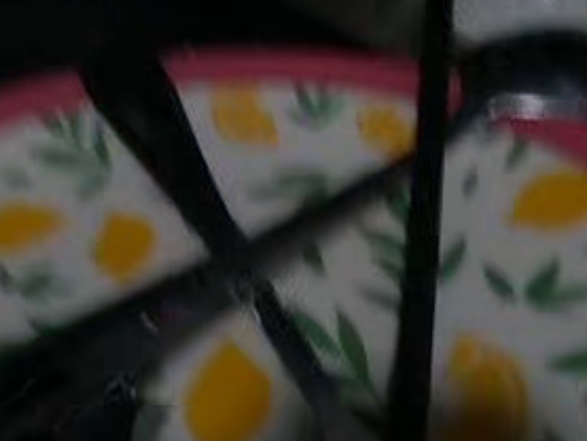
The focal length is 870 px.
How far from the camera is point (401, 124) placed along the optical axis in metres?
0.186

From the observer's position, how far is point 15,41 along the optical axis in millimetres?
254

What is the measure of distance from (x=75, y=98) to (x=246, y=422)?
98 millimetres

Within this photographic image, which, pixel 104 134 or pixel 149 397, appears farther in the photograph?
pixel 104 134

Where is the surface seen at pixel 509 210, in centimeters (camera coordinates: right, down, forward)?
(4.3, -0.2, 16.9)

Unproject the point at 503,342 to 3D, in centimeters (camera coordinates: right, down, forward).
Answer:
(3.7, 2.1, 14.8)

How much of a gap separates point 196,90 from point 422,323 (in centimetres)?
8.6

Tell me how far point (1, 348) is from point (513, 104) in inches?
4.57

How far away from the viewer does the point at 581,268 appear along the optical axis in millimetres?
157

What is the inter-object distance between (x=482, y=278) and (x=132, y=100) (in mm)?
90

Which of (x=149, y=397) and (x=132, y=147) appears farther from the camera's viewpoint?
(x=132, y=147)

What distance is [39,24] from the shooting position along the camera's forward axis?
0.855ft

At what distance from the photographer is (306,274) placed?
164 mm

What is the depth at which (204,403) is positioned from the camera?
0.476ft

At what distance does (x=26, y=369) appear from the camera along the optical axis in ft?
0.468

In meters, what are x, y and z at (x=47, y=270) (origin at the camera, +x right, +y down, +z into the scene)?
(-0.048, 0.010, 0.170)

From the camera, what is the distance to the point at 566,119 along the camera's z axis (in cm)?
18.1

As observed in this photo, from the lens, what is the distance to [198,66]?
0.687 ft

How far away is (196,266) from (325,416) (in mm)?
39

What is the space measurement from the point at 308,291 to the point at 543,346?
0.043 m
